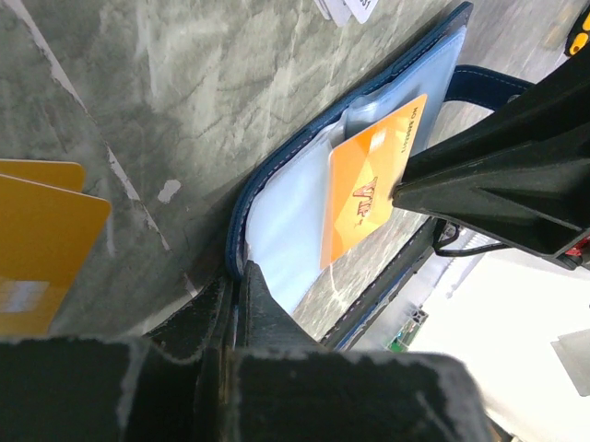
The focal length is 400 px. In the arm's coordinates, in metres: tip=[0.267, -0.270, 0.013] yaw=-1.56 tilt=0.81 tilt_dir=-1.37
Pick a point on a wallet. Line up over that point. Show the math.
Wallet: at (277, 225)
Where the gripper would land: (232, 263)
Error right in the image ~ 0.018 m
Error up in the image ~ 0.012 m
Image right, in the arm's axes = (cos(yaw), sin(yaw)) = (cos(-1.56), sin(-1.56)) = (0.011, -1.000)
Image up, in the arm's axes = (-sin(yaw), cos(yaw)) = (1.000, 0.011)
Move = error right * image right + error up * image up = 0.018 * (0.011, -1.000) + 0.012 * (1.000, 0.011) = (0.012, -0.018) m
New position = tip + move = (0.267, -0.270) + (0.012, -0.018) = (0.279, -0.288) m
Distance to move = sqrt(0.012**2 + (-0.018)**2) = 0.022 m
Lined up before moving (within 0.02 m)? 0.022 >= 0.02, so no
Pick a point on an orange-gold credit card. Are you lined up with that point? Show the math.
Orange-gold credit card: at (369, 160)
Where the gripper would land: (232, 263)
Error right in the image ~ 0.067 m
Error up in the image ~ 0.020 m
Image right, in the arm's axes = (cos(yaw), sin(yaw)) = (cos(-1.56), sin(-1.56)) = (0.011, -1.000)
Image up, in the arm's axes = (-sin(yaw), cos(yaw)) = (1.000, 0.011)
Move = error right * image right + error up * image up = 0.067 * (0.011, -1.000) + 0.020 * (1.000, 0.011) = (0.021, -0.067) m
New position = tip + move = (0.267, -0.270) + (0.021, -0.067) = (0.288, -0.337) m
Distance to move = sqrt(0.021**2 + (-0.067)**2) = 0.070 m
Lined up (within 0.02 m)? 0.070 >= 0.02, so no
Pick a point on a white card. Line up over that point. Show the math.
White card: at (338, 17)
Where the gripper would land: (232, 263)
Error right in the image ~ 0.040 m
Error up in the image ~ 0.081 m
Image right, in the arm's axes = (cos(yaw), sin(yaw)) = (cos(-1.56), sin(-1.56)) = (0.011, -1.000)
Image up, in the arm's axes = (-sin(yaw), cos(yaw)) = (1.000, 0.011)
Move = error right * image right + error up * image up = 0.040 * (0.011, -1.000) + 0.081 * (1.000, 0.011) = (0.081, -0.039) m
New position = tip + move = (0.267, -0.270) + (0.081, -0.039) = (0.348, -0.309) m
Distance to move = sqrt(0.081**2 + (-0.039)**2) = 0.090 m
Lined up before moving (within 0.02 m)? 0.090 >= 0.02, so no
